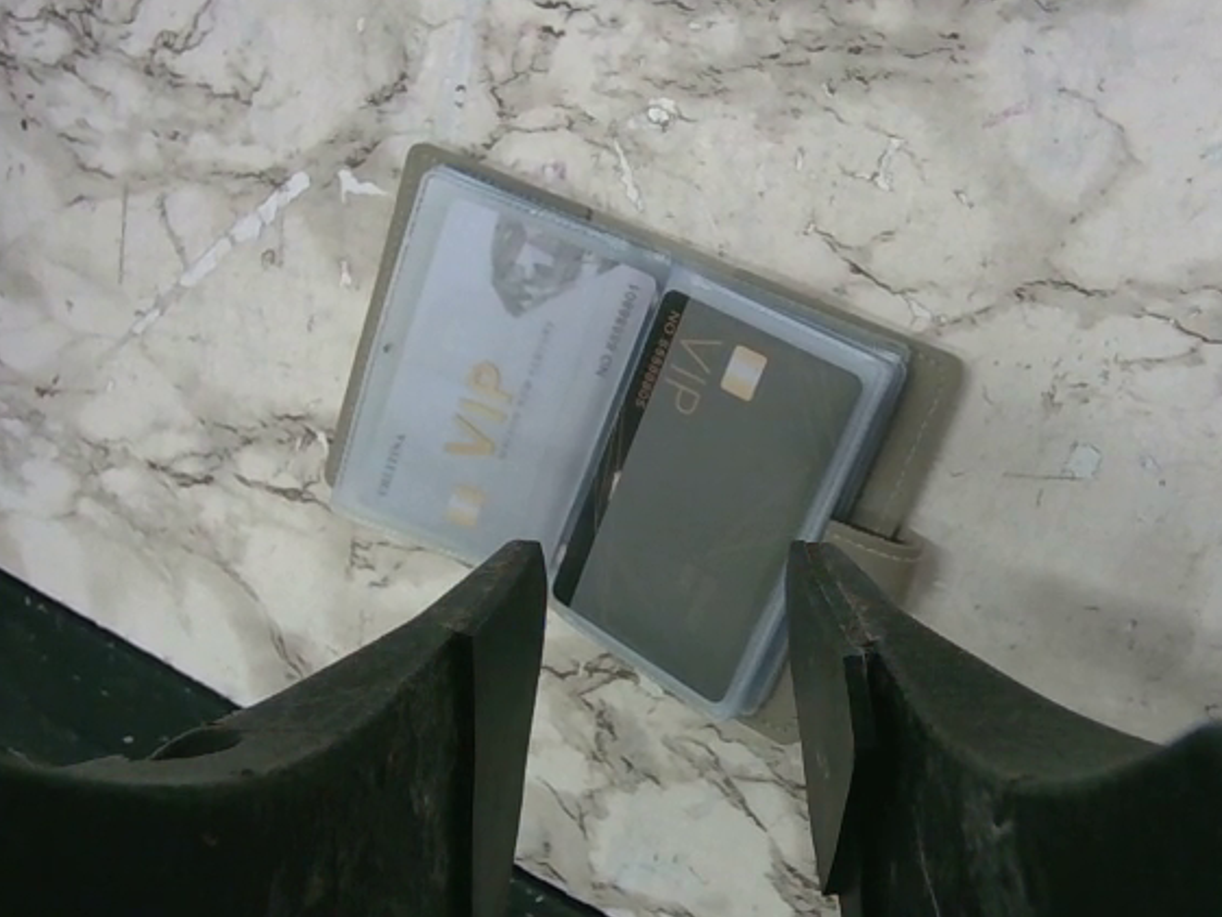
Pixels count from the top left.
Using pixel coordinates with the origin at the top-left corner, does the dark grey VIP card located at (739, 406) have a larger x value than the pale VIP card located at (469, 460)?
Yes.
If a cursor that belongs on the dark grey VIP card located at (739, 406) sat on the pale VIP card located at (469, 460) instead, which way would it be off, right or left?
Left.
